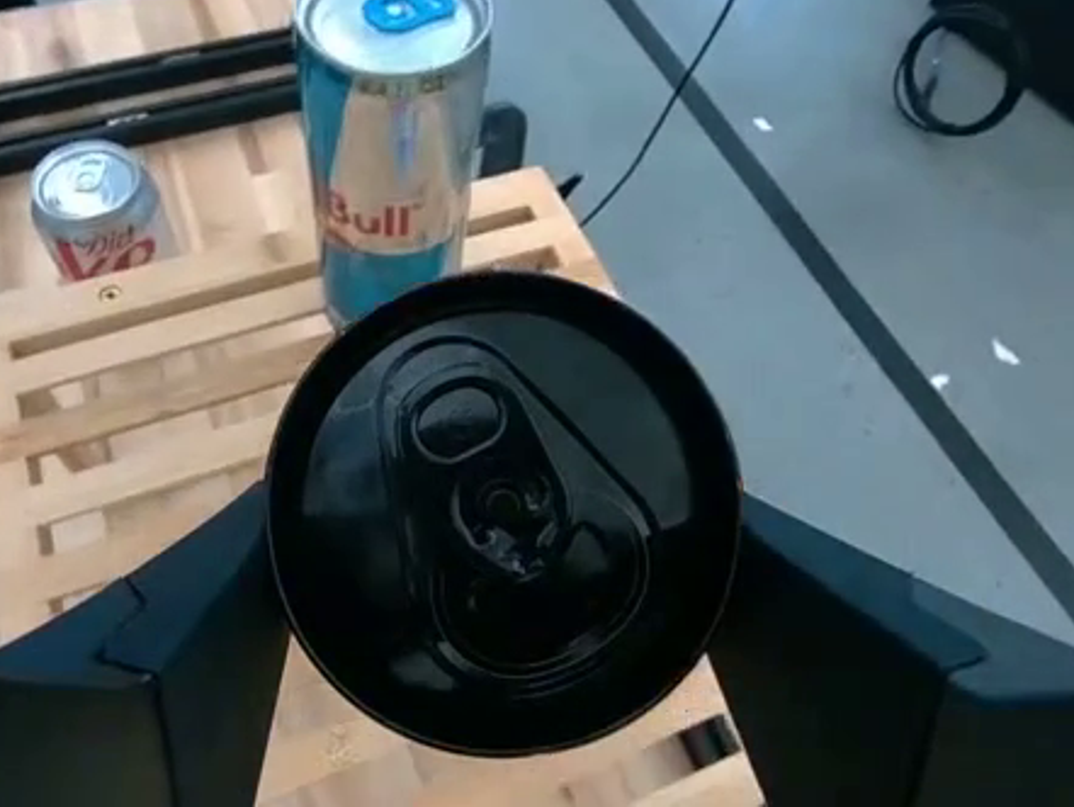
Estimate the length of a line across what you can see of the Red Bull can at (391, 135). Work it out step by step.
Actual span ≈ 5.0 cm
Opposite edges: (306, 144), (483, 127)
Span in pixels = √((483 - 306)² + (144 - 127)²) = 178 px
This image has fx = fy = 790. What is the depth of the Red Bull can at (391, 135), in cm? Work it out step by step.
Distance from the camera = focal length · actual span / span in pixels = 790 · 5.0 / 178 = 22.2 cm
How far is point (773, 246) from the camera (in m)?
1.666
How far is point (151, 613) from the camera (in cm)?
6.7
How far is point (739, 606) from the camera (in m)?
0.088
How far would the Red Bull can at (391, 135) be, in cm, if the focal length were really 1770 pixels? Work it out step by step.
Distance from the camera = focal length · actual span / span in pixels = 1770 · 5.0 / 178 = 49.7 cm
